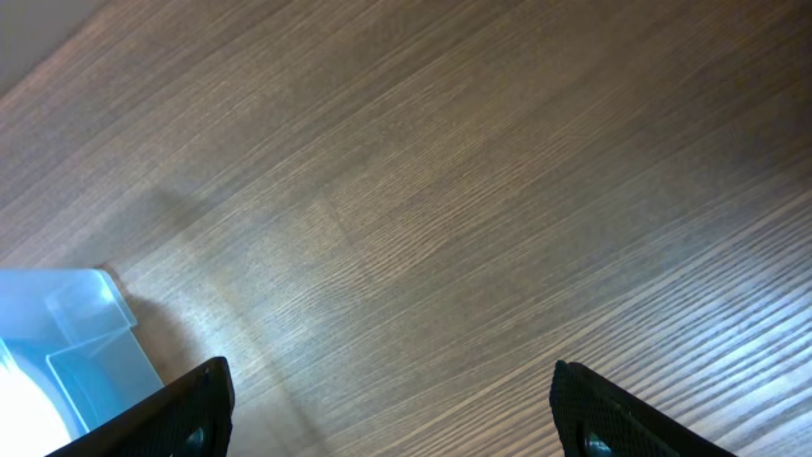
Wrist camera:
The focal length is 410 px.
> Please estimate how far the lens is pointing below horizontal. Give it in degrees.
82 degrees.
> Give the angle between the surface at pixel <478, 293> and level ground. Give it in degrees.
0 degrees.
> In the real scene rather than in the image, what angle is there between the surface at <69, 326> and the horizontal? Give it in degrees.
81 degrees.
